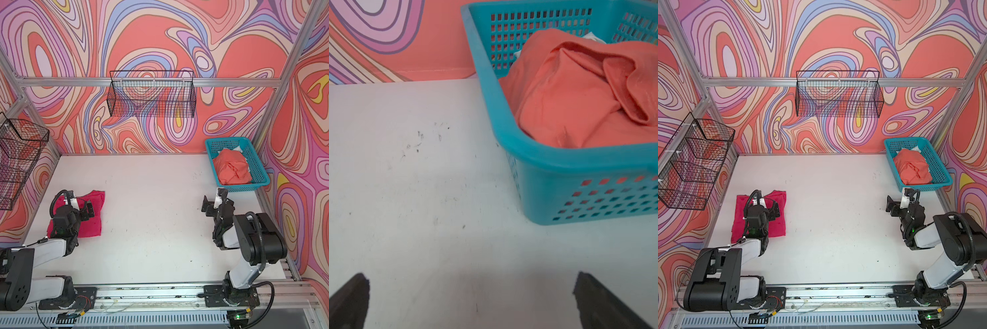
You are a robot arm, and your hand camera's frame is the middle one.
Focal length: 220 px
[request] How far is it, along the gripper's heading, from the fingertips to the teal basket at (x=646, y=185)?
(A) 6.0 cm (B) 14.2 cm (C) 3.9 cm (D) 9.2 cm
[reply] (A)
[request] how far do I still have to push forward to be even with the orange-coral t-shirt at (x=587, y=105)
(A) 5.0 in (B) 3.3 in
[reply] (A)
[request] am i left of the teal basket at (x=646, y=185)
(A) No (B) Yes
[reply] (B)
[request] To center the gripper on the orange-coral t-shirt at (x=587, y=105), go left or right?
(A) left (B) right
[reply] (B)
